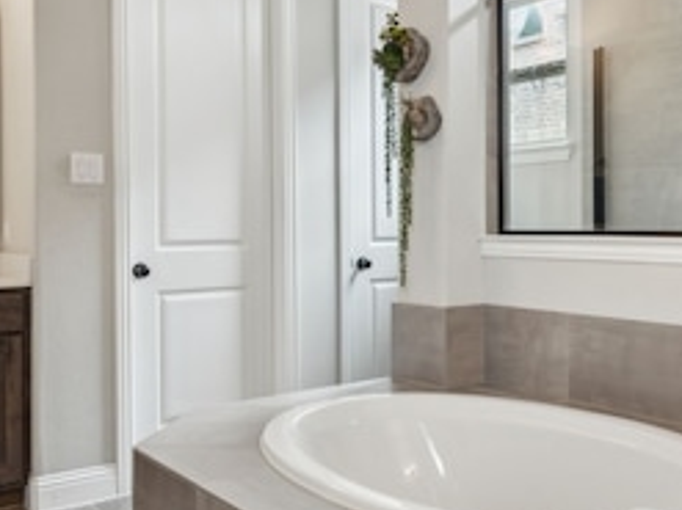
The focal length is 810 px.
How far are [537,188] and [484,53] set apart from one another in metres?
0.48

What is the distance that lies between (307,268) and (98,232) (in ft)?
2.94

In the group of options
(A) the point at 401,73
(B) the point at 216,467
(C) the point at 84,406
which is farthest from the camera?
(C) the point at 84,406

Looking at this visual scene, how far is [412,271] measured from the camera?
2.70 m

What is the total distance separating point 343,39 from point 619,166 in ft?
5.81

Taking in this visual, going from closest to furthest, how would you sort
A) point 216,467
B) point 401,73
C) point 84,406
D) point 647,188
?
point 216,467 → point 647,188 → point 401,73 → point 84,406

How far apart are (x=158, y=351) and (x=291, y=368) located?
0.56 metres

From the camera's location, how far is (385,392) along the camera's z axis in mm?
2433

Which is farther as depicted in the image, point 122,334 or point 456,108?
point 122,334

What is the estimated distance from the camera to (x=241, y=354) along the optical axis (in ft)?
11.7

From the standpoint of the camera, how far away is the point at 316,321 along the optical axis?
3.66m

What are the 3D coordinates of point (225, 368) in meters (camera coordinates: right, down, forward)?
(-0.47, 0.48, 3.53)

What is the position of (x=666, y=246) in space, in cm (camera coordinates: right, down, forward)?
(87, -2, 208)

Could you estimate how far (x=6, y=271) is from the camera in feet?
11.0

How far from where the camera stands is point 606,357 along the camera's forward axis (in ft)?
7.31

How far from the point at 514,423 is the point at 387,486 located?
1.24ft

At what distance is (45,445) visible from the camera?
3.08 meters

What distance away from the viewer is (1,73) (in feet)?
11.1

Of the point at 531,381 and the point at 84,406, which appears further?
the point at 84,406

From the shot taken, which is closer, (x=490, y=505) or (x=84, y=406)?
(x=490, y=505)

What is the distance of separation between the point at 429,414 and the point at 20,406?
5.35 ft

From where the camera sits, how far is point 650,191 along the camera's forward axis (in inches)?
86.3

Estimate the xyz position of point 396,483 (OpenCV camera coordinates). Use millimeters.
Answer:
(154, 599, 2141)
